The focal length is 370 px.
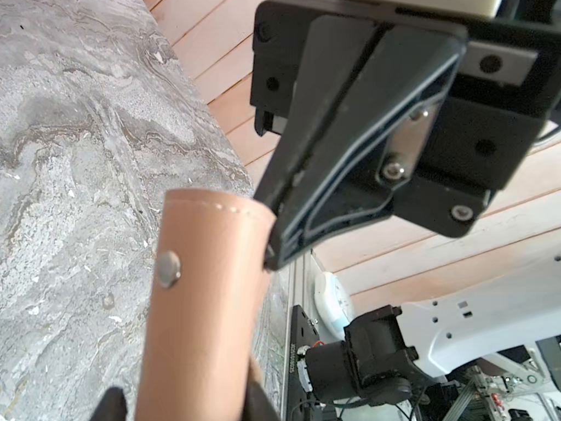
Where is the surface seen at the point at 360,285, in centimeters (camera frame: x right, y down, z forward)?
(15.3, 14.5, 85.1)

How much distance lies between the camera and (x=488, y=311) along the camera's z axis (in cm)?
43.9

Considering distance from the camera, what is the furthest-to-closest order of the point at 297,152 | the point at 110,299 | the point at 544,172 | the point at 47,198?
the point at 544,172, the point at 110,299, the point at 47,198, the point at 297,152

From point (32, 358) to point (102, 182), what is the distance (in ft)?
0.496

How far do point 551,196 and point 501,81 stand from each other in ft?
2.321

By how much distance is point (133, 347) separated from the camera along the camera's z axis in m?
0.269

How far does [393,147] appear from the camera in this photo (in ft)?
0.465

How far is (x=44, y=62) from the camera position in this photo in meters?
0.284

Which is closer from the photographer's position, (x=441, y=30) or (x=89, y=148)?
(x=441, y=30)

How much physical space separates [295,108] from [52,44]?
311mm

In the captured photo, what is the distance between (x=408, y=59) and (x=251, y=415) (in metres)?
0.099

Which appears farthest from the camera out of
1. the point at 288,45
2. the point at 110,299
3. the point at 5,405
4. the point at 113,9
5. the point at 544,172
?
the point at 544,172

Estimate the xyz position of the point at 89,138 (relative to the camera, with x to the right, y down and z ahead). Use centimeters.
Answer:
(-17.5, -6.2, 30.4)

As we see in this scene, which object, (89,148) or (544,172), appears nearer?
(89,148)

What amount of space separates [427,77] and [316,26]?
38mm

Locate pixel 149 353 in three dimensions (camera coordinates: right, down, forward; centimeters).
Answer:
(-2.8, 2.8, 7.4)

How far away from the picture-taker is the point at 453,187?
15.2cm

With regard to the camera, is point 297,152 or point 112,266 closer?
point 297,152

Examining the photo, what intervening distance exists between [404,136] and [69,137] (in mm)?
264

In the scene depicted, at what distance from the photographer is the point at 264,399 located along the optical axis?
0.289 ft

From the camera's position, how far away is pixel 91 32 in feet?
1.208

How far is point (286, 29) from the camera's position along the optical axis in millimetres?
141

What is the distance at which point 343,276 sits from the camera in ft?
2.758
